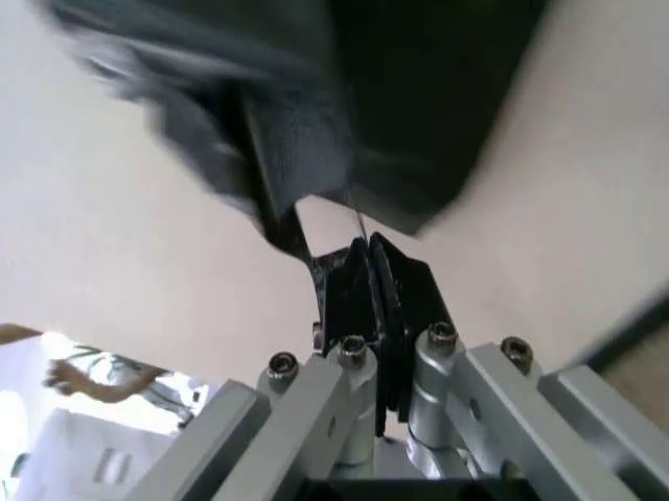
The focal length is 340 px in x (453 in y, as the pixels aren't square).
[request] Is the surface at (79, 197) nearer the camera than the surface at (582, 63), or is it the reverse?
[reply] The surface at (582, 63).
[request] Where along the depth axis is the surface at (63, 118), counting from the camera? Give it in inches.
[reply] 13.9 inches.
[request] Tell me the distance from the viewpoint to the surface at (116, 283). Give it in inches.
[reply] 19.5 inches.
